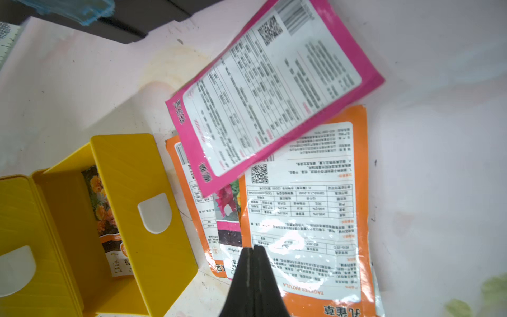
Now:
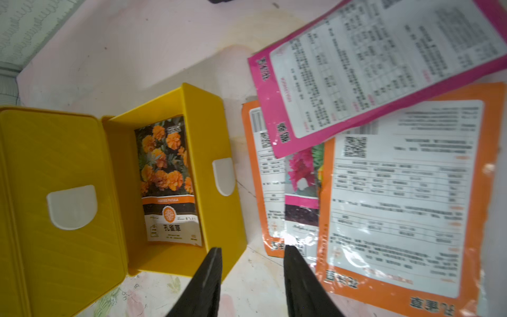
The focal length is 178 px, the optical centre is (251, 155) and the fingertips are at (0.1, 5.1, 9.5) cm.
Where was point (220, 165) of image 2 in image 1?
[147, 205]
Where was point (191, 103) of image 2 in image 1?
[106, 154]
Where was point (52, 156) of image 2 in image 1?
out of view
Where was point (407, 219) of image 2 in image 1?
[310, 236]
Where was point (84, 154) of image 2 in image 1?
[13, 216]
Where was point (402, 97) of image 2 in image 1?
[291, 130]
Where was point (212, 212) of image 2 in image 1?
[145, 253]
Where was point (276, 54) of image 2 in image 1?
[187, 96]
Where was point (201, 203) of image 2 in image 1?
[128, 249]
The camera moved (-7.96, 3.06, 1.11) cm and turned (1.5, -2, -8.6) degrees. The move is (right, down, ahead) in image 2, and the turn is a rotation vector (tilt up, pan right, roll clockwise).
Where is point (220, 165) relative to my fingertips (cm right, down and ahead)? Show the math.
In image 1: (147, 205)
Lens distortion: small
Without the rotation = (147, 205) rotated by (-1.5, 2, 8.6) degrees = (148, 193)
Parallax in x = 148 - 220 = -72 px
Pixels from centre = 148 - 251 = -103 px
Depth = (focal length · move right - pixels from centre · move ahead) / parallax = (178 · (-7.96) - (-103) · 1.11) / (-72) = (-1416.88 - (-114.33)) / (-72) = -1302.55 / (-72) = 18.1 cm
Right of the camera = (x - centre x) · depth / focal length = (220 - 251) · 18.1 / 178 = -3.2 cm
Down from the camera = (y - centre y) · depth / focal length = (165 - 155) · 18.1 / 178 = 1.0 cm
From the fingertips = (right, down, depth) - fingertips = (-3.2, 1.0, 18.1) - (0.1, 5.1, 9.5) = (-3.3, -4.1, 8.6) cm
Between the fingers? no
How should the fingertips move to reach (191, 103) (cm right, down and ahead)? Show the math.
In image 1: (106, 154)
Lens distortion: small
Without the rotation = (106, 154) rotated by (-1.5, 2, 8.6) degrees = (118, 138)
Parallax in x = 118 - 191 = -73 px
Pixels from centre = 118 - 251 = -133 px
Depth = (focal length · move right - pixels from centre · move ahead) / parallax = (178 · (-7.96) - (-133) · 1.11) / (-73) = (-1416.88 - (-147.63)) / (-73) = -1269.25 / (-73) = 17.4 cm
Right of the camera ≈ -5.8 cm
Down from the camera ≈ -4.7 cm
From the fingertips = (right, down, depth) - fingertips = (-5.8, -4.7, 17.4) - (0.1, 5.1, 9.5) = (-5.9, -9.8, 7.9) cm
Between the fingers? no
